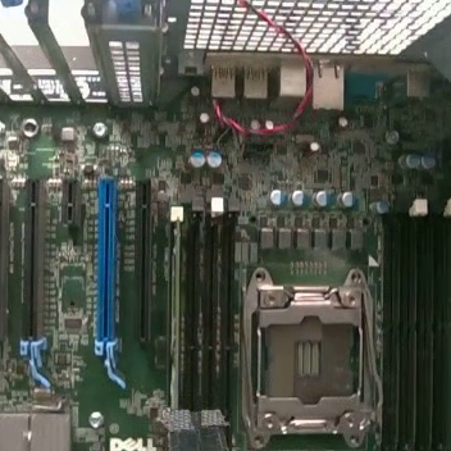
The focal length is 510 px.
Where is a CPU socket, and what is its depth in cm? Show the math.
Position in the image: (308, 360)
Opposite edges: (309, 287), (309, 433)
Span in the image = 433 - 287 = 146 px
True span ≈ 8.3 cm
Depth = focal length × true span / span in the image = 510 × 8.3 / 146 = 29.0 cm
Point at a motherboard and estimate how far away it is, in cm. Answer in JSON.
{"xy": [126, 273], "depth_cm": 29.0}
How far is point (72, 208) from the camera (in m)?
0.281
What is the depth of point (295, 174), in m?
0.294
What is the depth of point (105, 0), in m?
0.181
